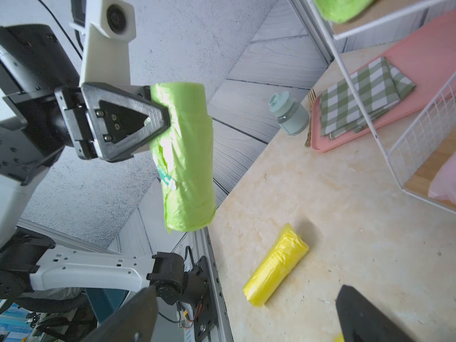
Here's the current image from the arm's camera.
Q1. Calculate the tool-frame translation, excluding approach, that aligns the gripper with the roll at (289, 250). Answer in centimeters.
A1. right 6.7 and down 15.5

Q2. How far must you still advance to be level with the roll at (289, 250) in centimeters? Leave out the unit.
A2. 18.2

